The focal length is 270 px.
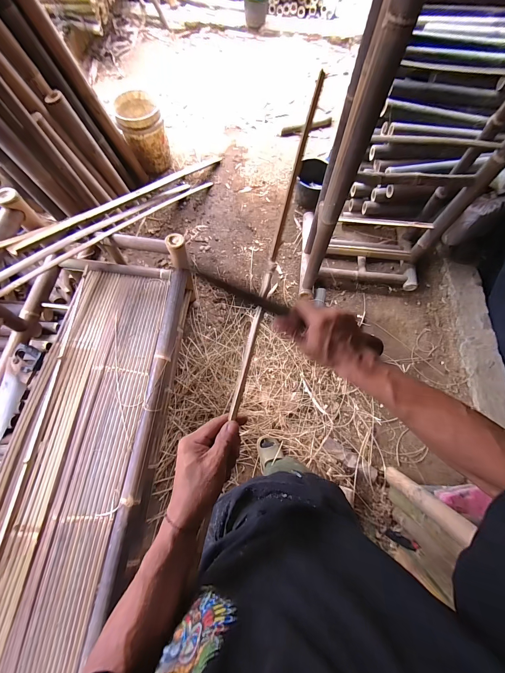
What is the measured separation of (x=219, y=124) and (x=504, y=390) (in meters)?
2.617

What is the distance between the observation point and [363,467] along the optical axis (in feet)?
4.060

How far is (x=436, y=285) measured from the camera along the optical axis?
64.21 inches

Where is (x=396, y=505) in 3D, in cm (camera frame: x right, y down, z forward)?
(64.6, 76.1, 119.8)

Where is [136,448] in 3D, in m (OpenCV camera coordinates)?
(-0.439, 0.423, 1.008)

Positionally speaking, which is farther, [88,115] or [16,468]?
[88,115]

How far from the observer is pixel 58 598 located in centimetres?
84.7

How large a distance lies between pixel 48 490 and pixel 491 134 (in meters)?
2.158

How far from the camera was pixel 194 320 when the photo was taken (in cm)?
153.5

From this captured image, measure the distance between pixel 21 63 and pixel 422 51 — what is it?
1916 millimetres

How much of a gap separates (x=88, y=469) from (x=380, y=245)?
6.227 ft

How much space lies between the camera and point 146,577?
11.21 inches

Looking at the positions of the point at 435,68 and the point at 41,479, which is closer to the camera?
the point at 41,479

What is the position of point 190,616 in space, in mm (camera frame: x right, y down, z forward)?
(-66, 299, 284)

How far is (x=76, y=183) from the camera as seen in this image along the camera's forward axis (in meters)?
1.338

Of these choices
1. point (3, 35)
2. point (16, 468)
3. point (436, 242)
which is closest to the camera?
point (16, 468)

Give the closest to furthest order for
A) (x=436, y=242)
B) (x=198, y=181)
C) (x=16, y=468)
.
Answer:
1. (x=16, y=468)
2. (x=436, y=242)
3. (x=198, y=181)

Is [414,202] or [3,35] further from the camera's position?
[414,202]

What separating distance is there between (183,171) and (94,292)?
1.213 metres

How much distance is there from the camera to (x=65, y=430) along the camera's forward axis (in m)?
1.012

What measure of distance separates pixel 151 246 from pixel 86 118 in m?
0.861

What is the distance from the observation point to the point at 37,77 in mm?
1190

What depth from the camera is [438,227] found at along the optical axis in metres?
1.343
